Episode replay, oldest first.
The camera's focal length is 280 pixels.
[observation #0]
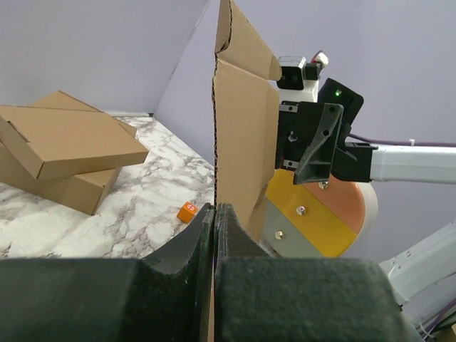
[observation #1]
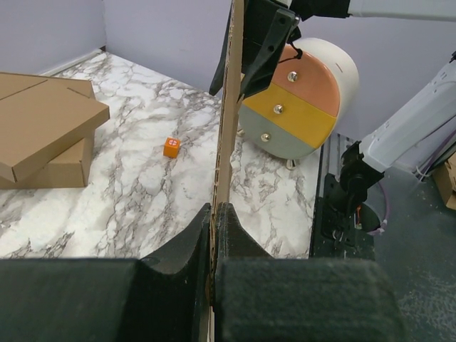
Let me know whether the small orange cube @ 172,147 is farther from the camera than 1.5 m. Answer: No
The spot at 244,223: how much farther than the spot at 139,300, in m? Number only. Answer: 0.494
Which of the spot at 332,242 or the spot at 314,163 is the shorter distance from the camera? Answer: spot at 332,242
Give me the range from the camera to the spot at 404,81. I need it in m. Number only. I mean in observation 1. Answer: 0.699
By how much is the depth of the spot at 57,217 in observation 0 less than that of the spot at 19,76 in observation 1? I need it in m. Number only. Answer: 0.144
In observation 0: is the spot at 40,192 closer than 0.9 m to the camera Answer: Yes
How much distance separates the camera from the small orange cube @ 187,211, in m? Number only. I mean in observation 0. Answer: 0.566
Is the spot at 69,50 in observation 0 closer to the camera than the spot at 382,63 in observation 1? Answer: Yes
